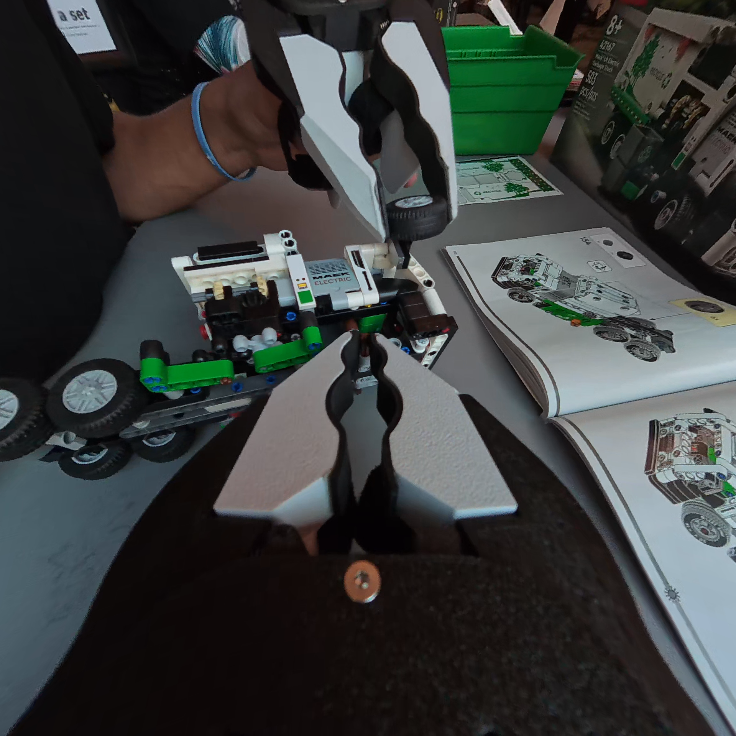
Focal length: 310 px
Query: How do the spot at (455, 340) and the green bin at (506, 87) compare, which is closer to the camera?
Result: The spot at (455, 340) sits closer.
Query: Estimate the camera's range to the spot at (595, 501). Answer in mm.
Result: About 167 millimeters from the camera.
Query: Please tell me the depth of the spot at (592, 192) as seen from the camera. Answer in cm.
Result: 36.2 centimeters or so.
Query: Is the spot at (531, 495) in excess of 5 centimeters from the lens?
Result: yes
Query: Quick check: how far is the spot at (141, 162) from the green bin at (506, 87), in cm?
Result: Estimated: 41.4 centimeters.
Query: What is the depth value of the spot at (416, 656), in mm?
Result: It's roughly 42 millimeters from the lens.
